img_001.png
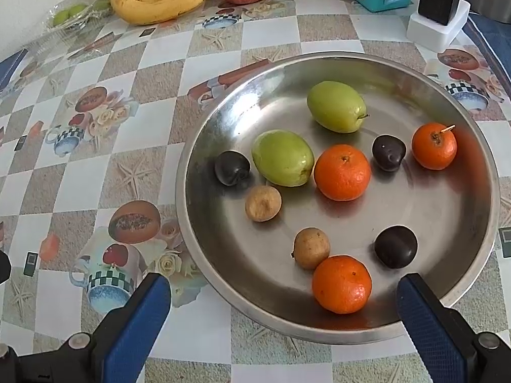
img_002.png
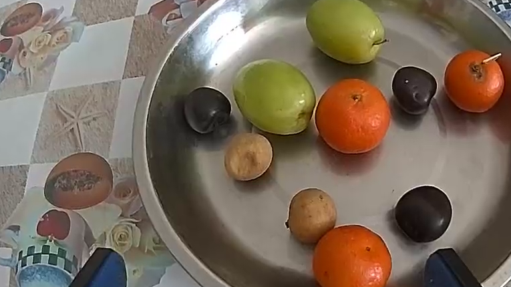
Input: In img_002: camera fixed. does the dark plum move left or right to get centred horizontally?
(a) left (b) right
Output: (a)
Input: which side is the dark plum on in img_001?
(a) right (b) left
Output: (a)
